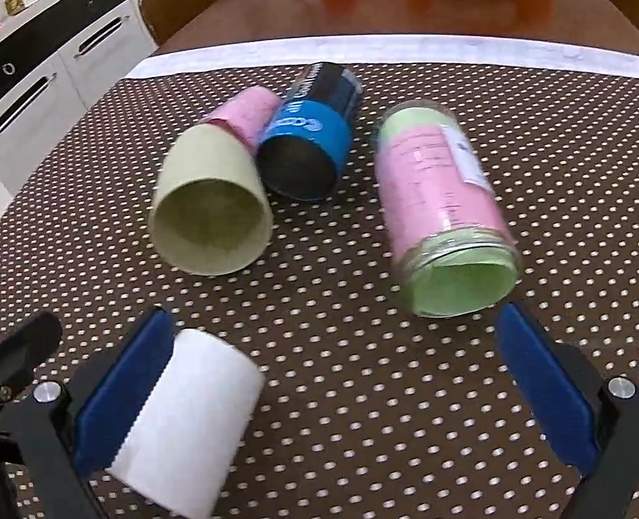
please estimate depth for pixel (462, 145)
Use m.
0.226 meters

At what distance from the camera does pixel (269, 415) appear, in m?
0.216 meters

How do pixel (10, 353) and pixel (348, 434) compare, which is closer to the camera?
pixel (10, 353)

Quick check: how far is pixel (348, 434) from pixel (462, 145), in m?
0.181 meters

What's the z-distance of pixel (125, 367) from the camera, in m?
0.088 meters

